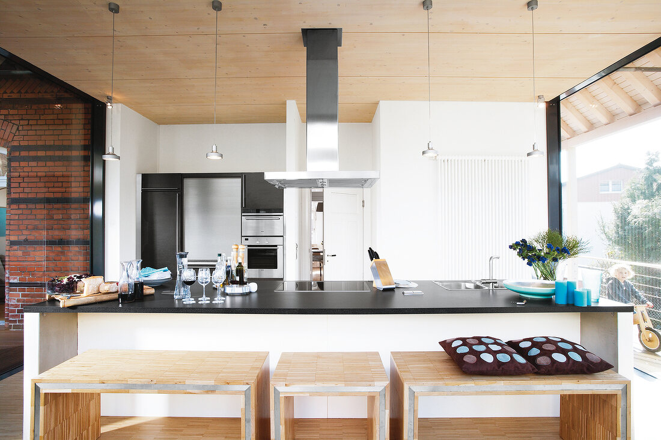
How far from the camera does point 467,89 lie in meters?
4.07

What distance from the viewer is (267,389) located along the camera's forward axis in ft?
6.88

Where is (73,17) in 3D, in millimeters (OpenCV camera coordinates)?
(-1907, -1508, 2676)

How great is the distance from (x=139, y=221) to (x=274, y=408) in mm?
3905

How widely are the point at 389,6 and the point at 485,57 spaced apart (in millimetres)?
1267

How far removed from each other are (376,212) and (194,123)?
2995mm

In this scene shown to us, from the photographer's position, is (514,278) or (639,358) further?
(514,278)

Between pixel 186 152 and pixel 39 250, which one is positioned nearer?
pixel 39 250

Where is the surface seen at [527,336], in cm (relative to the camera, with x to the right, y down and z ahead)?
(124, 73, 227)

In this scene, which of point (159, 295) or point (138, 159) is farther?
point (138, 159)

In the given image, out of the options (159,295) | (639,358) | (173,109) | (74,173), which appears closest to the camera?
(159,295)

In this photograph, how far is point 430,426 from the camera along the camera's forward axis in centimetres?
222

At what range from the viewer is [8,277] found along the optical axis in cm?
313

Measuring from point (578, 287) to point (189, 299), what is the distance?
8.05 ft

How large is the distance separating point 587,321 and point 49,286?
3.32 metres

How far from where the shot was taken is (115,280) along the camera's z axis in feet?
14.3

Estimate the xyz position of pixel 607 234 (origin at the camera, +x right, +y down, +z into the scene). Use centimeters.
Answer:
(262, 14, 341)

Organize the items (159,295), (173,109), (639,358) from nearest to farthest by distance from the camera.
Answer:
1. (159,295)
2. (639,358)
3. (173,109)

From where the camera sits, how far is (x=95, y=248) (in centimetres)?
426

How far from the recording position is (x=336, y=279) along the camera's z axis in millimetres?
5266

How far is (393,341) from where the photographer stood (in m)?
2.25

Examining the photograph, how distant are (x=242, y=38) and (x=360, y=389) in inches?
109

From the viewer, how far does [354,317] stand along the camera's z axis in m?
2.25
